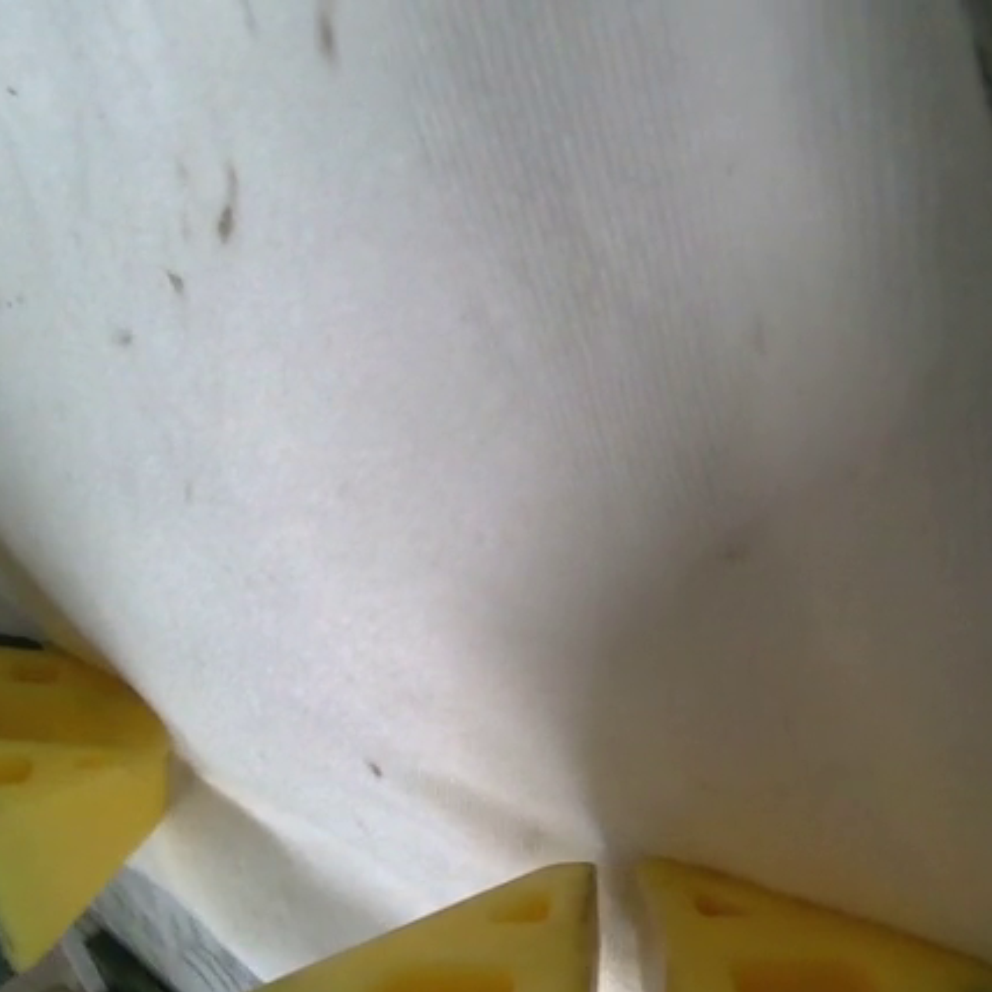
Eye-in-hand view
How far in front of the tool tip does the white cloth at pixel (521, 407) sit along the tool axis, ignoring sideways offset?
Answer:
about 1.4 centimeters
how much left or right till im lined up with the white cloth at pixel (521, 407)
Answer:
left 1.0 centimeters
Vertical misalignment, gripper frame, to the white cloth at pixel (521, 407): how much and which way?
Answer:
up 4.8 centimeters
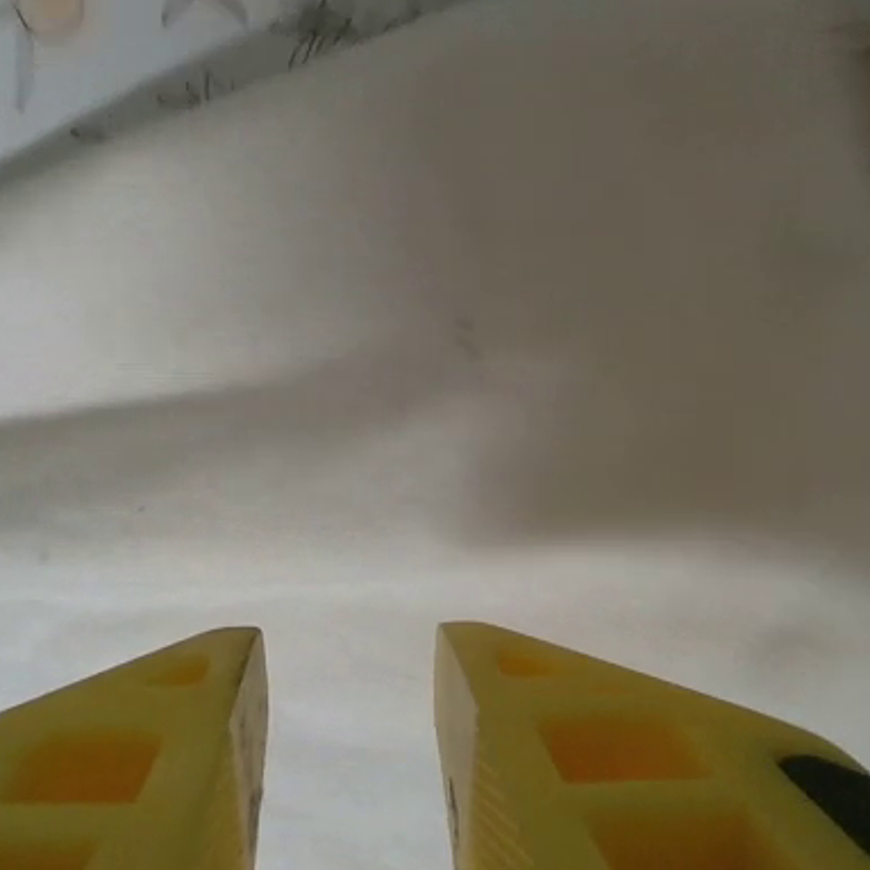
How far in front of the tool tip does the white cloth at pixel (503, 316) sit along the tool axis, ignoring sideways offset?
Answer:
about 2.7 centimeters
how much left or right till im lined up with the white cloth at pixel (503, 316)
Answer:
right 1.8 centimeters
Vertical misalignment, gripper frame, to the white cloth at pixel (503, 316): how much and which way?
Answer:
up 2.8 centimeters
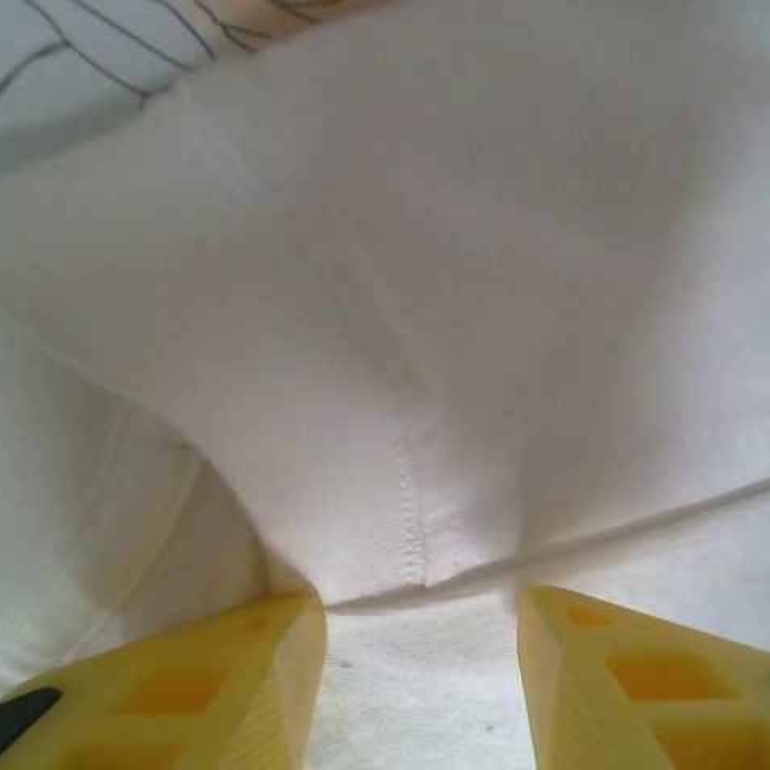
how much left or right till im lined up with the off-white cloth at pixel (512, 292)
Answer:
right 1.1 centimeters
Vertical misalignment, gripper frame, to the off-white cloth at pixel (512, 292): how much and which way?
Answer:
up 4.9 centimeters
